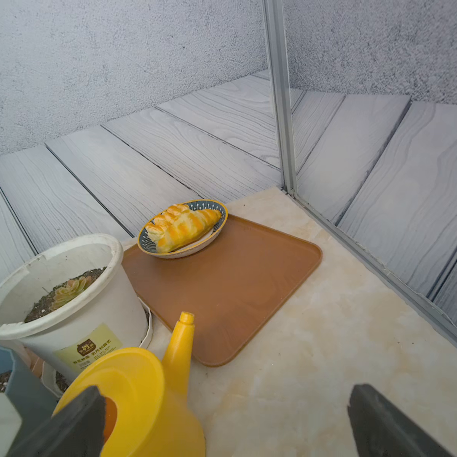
**How big is the gap between the gripper tips and the small white pot @ (98, 324) (cm)? Reply in plain English.**
Straight-line range from the fingertips to the small white pot @ (98, 324): 26.2 cm.

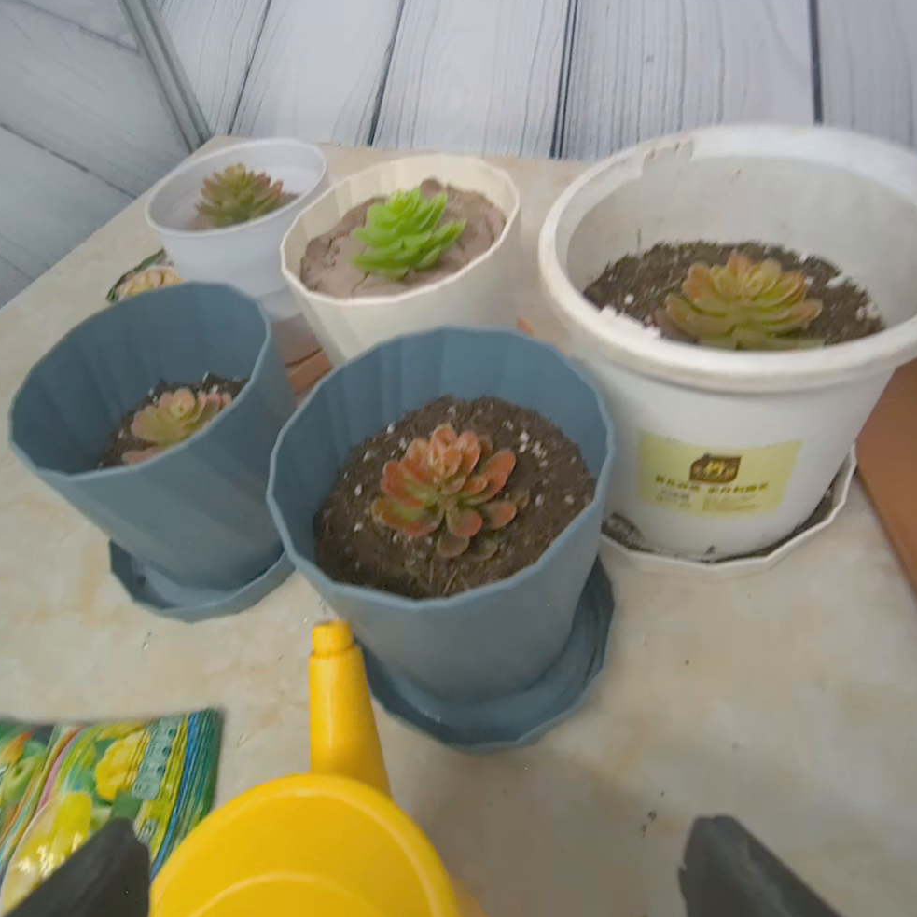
**How big is the gap between the gripper tips and the yellow watering can (cm)? Reply in plain English.**
Straight-line range from the fingertips to the yellow watering can: 9.3 cm.

